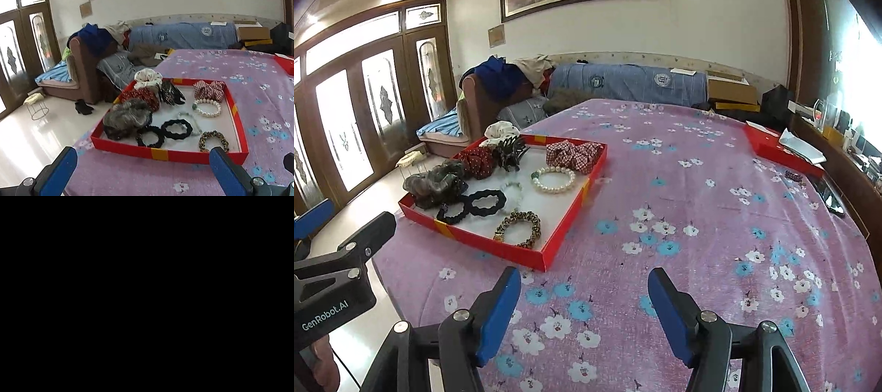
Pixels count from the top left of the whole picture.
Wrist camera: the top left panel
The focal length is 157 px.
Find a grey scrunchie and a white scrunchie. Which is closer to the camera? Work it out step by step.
Grey scrunchie: at (128, 119), depth ≈ 24.5 cm
White scrunchie: at (147, 76), depth ≈ 42.9 cm
Depths: 24.5 < 42.9
Closer to the camera: grey scrunchie
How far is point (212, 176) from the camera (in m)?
0.194
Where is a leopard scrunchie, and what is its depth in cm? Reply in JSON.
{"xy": [213, 139], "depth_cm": 25.2}
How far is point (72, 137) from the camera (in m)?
1.564
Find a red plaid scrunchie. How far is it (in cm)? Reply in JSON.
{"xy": [209, 89], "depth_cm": 36.2}
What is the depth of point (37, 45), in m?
2.750
